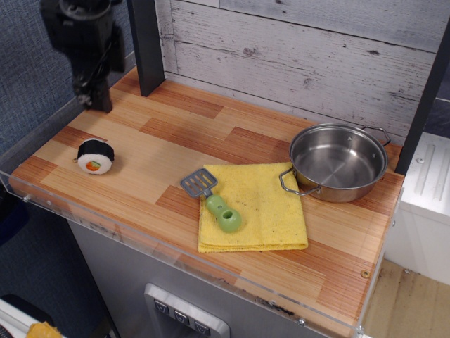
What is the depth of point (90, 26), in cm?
35.5
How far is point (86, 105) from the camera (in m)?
0.420
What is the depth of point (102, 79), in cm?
39.2
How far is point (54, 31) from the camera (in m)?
0.364
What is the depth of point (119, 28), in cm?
42.1
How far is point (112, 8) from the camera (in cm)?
41.4
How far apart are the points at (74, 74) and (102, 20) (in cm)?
5.2
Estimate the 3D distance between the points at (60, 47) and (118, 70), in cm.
8.4
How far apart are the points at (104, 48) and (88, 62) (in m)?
0.019
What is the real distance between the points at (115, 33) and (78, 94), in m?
0.074
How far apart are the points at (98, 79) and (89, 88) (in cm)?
1.1
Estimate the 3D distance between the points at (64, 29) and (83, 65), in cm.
3.2
